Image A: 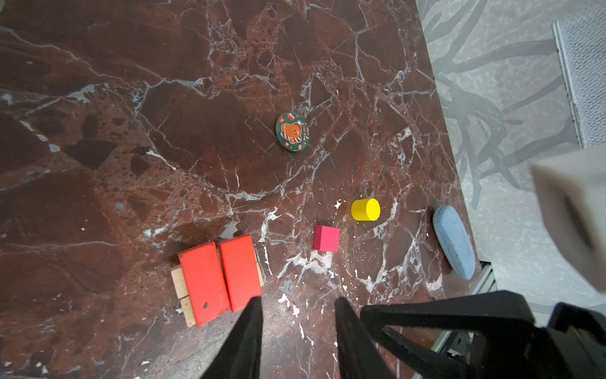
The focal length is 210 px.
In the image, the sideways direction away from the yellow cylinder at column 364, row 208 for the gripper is left.
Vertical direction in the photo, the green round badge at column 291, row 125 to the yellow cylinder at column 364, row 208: down.
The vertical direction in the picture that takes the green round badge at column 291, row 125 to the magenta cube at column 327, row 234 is down.
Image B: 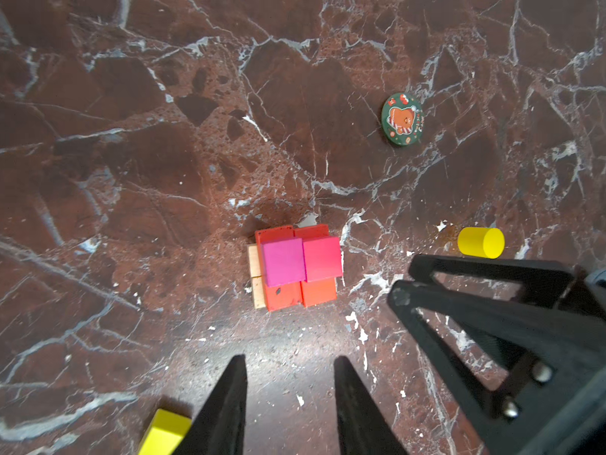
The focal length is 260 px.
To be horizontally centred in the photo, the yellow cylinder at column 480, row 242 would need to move left.
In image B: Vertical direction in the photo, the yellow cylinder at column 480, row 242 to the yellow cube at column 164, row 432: down.
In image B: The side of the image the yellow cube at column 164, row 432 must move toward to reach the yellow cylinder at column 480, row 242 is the right.
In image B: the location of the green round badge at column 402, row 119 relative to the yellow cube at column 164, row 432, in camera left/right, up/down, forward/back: 20.6 cm right, 24.5 cm up and 6.4 cm forward
